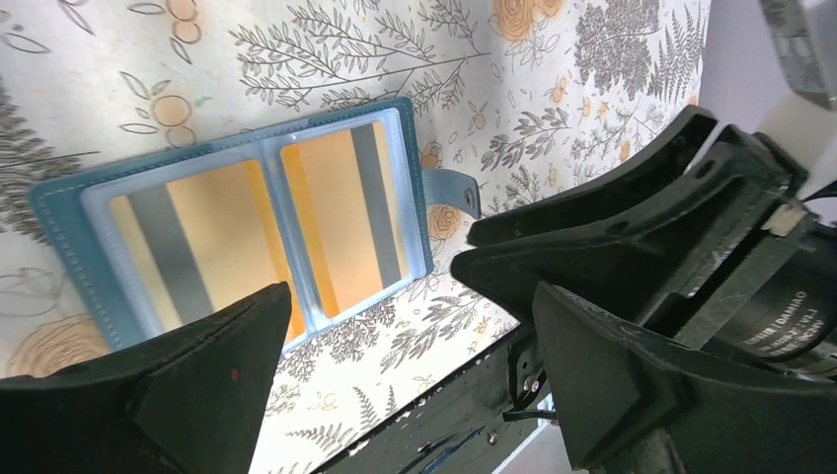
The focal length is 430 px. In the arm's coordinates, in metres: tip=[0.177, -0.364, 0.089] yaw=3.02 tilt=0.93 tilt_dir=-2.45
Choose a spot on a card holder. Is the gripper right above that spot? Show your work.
Card holder: pixel (286, 202)
Where the gripper would land: (314, 253)
Offset right in the picture ≈ -0.011 m
Offset up in the picture ≈ 0.026 m
Picture right, in the arm's axes = (cos(yaw), sin(yaw)) = (cos(3.02), sin(3.02)) = (-0.993, 0.121)
Picture up, in the arm's axes = (-sin(yaw), cos(yaw)) = (-0.121, -0.993)
Move = offset right * picture right + offset up * picture up = -0.011 * (-0.993, 0.121) + 0.026 * (-0.121, -0.993) = (0.008, -0.027) m
Goal = tip + move = (0.177, -0.364) + (0.008, -0.027) = (0.185, -0.391) m
Distance to move = sqrt(0.008^2 + (-0.027)^2) = 0.028 m
Lined up (within 0.02 m)? 0.028 >= 0.02, so no
